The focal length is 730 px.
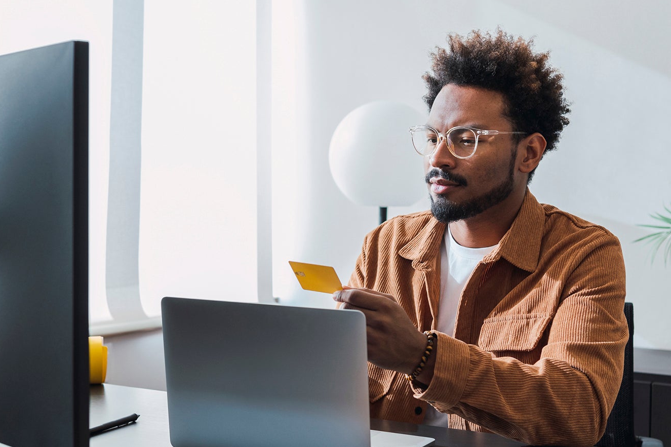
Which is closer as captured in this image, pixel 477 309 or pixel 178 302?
pixel 178 302

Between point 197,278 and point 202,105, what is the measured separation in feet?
2.61

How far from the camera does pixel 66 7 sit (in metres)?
2.66

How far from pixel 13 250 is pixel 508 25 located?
303 centimetres

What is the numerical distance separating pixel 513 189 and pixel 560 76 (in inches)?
13.9

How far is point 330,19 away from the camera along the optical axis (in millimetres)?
3829

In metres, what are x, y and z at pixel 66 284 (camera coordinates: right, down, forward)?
(-0.23, 0.05, 0.62)

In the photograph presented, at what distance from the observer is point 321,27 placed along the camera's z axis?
3857mm

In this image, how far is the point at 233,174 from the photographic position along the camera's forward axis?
3.57m

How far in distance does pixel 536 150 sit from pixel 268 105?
7.51ft

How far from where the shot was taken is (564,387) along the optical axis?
1.25 m

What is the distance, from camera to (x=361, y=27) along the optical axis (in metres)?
3.73

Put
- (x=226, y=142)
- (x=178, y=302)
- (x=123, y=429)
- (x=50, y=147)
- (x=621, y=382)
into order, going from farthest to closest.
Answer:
(x=226, y=142), (x=621, y=382), (x=123, y=429), (x=178, y=302), (x=50, y=147)

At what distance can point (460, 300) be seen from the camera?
1579 millimetres

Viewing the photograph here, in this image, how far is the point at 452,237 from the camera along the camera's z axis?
1.76m

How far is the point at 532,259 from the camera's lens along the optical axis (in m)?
1.55

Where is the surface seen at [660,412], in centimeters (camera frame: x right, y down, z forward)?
(109, 63, 244)

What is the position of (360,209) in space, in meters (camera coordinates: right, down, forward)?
(0.13, -0.07, 3.75)

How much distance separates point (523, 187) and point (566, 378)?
602mm

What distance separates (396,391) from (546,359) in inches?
14.5

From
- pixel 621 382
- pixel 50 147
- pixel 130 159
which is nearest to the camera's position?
pixel 50 147

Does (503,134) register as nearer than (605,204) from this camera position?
Yes
